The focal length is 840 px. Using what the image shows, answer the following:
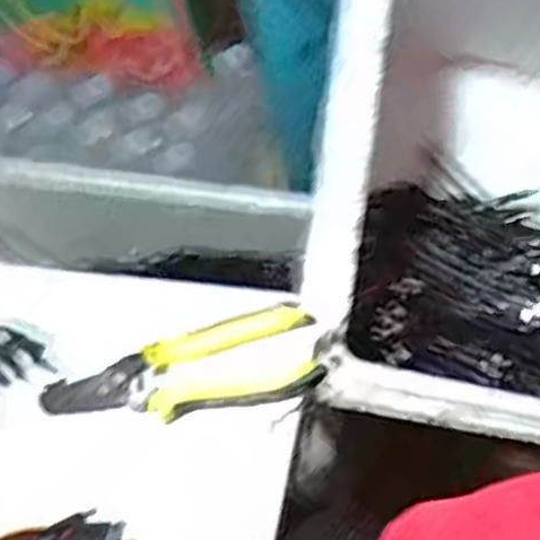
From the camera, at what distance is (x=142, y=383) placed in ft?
1.650

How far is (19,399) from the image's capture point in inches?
20.28

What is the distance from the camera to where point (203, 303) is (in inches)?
20.75

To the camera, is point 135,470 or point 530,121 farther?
point 530,121

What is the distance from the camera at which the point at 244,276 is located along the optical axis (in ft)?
3.325

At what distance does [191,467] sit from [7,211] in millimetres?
681

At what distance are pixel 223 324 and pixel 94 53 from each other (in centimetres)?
60.7

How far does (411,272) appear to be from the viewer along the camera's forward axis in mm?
630

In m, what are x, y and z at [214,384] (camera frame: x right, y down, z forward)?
(-0.031, 0.065, 0.493)

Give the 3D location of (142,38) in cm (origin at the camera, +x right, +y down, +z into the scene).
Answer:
(-14.8, -27.0, 97.8)

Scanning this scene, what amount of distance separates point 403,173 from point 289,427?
0.338 metres

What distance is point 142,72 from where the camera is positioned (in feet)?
3.320

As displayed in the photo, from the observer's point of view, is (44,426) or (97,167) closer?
(44,426)

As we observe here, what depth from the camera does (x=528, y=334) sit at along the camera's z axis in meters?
0.599

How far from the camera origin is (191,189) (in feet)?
3.043

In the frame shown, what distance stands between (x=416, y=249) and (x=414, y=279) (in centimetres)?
4.5

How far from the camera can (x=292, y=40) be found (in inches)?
30.27

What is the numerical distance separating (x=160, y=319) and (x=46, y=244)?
610 mm

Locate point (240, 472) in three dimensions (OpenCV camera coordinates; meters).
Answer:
(-0.015, 0.110, 0.470)

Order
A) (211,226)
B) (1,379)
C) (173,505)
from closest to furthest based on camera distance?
(173,505) < (1,379) < (211,226)

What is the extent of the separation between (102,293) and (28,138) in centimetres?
59.3

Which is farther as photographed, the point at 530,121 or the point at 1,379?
the point at 530,121

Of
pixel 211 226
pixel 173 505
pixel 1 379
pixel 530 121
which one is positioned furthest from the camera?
pixel 211 226
